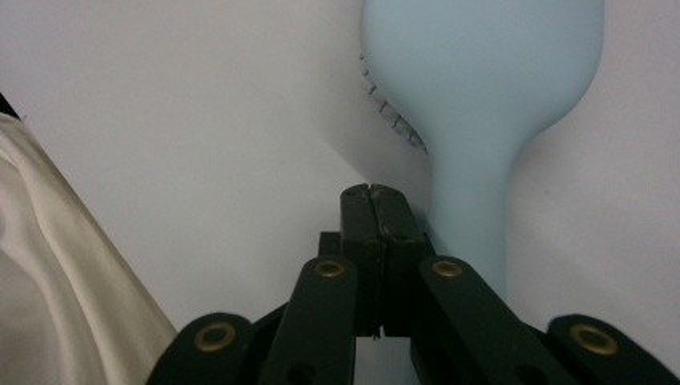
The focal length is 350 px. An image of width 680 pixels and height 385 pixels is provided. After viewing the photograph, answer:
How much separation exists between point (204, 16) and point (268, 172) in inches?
3.09

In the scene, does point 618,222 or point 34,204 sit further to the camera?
point 34,204

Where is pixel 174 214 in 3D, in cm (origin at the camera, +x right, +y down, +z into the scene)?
(-6.0, 0.8, 12.6)

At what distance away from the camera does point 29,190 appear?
167 mm

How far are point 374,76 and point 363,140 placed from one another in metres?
0.032

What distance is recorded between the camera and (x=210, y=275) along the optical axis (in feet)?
0.392

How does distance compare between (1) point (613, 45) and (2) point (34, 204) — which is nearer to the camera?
(1) point (613, 45)

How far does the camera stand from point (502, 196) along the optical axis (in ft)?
0.323

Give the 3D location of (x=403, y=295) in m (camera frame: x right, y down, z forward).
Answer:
(0.014, 0.023, 0.077)

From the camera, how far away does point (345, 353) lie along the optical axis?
1.95 inches

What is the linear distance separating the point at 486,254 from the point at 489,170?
0.083ft

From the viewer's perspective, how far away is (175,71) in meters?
0.143

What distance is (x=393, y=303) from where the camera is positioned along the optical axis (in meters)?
0.077

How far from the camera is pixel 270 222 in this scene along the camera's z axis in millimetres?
124

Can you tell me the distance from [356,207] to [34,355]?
142 millimetres

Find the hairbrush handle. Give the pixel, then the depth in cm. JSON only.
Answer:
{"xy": [472, 217], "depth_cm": 9.4}

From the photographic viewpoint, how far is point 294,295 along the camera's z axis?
0.204 feet

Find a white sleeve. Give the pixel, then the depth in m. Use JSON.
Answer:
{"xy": [72, 265], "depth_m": 0.150}

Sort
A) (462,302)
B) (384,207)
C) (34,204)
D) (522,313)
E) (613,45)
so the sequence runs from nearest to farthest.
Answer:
(462,302) < (384,207) < (522,313) < (613,45) < (34,204)
